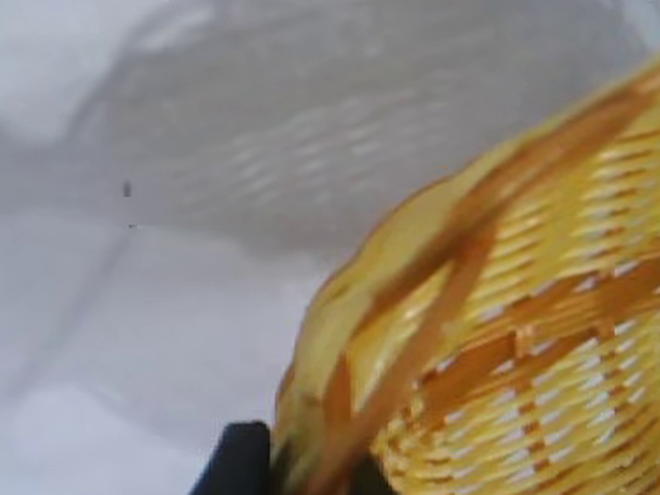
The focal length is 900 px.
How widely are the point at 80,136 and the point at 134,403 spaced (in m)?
0.07

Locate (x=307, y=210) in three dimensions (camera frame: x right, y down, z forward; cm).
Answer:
(-0.6, -0.9, 22.2)

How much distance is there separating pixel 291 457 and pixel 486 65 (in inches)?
5.90

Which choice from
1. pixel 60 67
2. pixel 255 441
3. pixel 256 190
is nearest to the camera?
pixel 255 441

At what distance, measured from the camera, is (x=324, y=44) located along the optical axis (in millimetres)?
212

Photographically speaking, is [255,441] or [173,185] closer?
[255,441]

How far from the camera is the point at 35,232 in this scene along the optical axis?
197 mm

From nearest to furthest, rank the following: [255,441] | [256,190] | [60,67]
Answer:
[255,441] < [60,67] < [256,190]

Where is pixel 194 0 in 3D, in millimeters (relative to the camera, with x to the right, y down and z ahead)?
(-30, -54, 198)

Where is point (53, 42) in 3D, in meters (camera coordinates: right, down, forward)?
(-0.058, -0.043, 0.188)

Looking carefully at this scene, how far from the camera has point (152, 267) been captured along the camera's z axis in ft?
0.69

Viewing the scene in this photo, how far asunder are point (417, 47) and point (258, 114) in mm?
43

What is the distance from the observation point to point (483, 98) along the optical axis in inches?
9.19

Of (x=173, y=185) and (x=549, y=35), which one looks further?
(x=549, y=35)

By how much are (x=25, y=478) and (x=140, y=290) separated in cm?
5.3

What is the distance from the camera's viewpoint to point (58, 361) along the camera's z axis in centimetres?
20.7

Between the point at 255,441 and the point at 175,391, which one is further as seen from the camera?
the point at 175,391

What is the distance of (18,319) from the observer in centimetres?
20.1

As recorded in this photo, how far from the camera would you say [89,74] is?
0.19 metres

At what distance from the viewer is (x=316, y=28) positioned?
21.0 centimetres

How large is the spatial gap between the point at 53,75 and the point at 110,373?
0.07 metres

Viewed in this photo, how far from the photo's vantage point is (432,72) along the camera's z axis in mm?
225

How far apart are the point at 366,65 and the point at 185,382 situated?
0.09 metres
